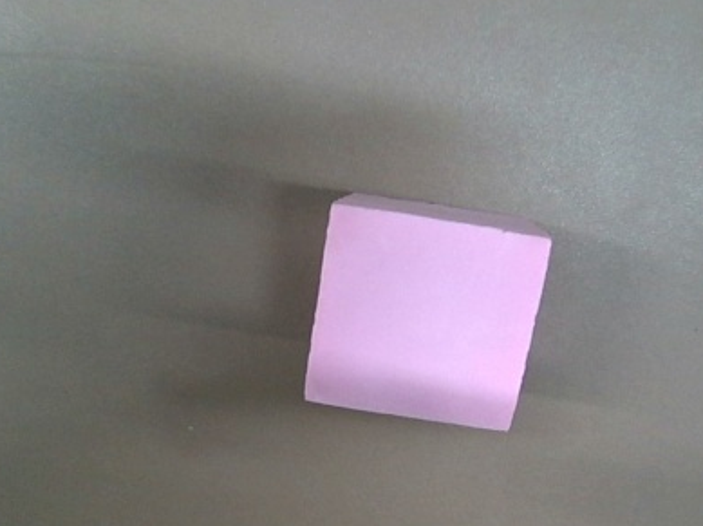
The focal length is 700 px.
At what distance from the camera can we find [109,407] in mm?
279

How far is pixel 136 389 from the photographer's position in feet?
0.906

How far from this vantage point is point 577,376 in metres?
0.257

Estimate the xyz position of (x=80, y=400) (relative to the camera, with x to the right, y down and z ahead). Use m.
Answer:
(-0.105, 0.054, 0.279)

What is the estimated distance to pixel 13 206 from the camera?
269mm

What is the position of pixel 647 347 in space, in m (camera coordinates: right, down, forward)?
(0.111, 0.032, 0.252)

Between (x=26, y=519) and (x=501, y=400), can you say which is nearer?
(x=501, y=400)

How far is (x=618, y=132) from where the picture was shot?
0.241 meters

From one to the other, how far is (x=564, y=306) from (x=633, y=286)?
0.085ft

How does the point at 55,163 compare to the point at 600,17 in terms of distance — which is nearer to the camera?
the point at 600,17

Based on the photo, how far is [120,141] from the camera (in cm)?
26.1

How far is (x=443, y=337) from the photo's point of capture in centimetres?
20.0

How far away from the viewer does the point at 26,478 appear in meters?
0.287

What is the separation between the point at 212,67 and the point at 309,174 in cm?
4.9

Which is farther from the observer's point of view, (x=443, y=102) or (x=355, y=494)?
(x=355, y=494)

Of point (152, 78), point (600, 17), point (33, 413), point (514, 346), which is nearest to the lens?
point (514, 346)

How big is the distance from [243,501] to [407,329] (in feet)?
0.409

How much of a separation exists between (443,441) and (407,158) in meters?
0.109

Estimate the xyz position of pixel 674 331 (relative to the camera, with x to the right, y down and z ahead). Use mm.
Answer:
(121, 26, 250)

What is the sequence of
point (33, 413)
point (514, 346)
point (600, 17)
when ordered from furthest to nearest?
point (33, 413) → point (600, 17) → point (514, 346)

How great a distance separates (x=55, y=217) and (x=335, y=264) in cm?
12.5

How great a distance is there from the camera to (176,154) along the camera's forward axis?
260 millimetres

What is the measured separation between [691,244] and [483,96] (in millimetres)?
92
